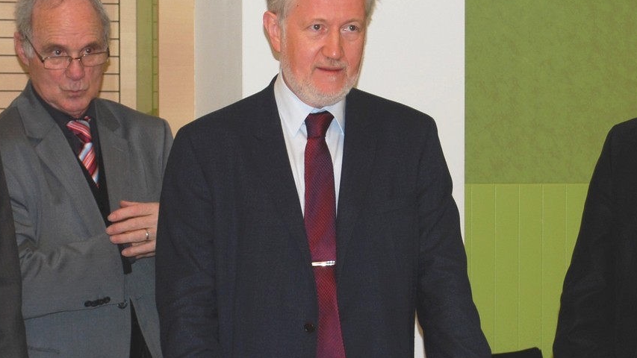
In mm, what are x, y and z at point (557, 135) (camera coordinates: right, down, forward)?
(787, -142, 3924)

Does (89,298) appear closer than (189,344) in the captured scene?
No

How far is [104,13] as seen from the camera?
3.09 metres

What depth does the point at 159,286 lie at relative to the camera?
2.26 meters

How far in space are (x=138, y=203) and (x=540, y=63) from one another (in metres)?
1.60

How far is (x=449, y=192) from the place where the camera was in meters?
2.40

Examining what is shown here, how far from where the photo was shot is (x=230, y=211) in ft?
7.48

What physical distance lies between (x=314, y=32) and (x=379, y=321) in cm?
57

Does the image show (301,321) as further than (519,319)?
No

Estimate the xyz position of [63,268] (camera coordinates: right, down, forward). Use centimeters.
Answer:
(-61, 21, 277)

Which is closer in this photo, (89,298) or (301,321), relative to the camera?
(301,321)

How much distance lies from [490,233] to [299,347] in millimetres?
1736

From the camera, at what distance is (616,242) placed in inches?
103

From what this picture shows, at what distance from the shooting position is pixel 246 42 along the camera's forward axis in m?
3.24

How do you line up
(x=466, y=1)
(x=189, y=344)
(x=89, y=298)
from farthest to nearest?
(x=466, y=1), (x=89, y=298), (x=189, y=344)

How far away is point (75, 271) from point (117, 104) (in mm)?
598

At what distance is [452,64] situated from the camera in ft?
11.2

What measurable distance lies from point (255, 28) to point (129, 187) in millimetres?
583

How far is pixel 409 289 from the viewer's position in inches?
91.2

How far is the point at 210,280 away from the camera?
2242 mm

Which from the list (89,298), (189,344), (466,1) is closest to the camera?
(189,344)

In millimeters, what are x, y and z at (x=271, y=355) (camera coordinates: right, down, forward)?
(-90, 337, 2212)

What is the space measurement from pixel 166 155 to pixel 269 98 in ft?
2.83
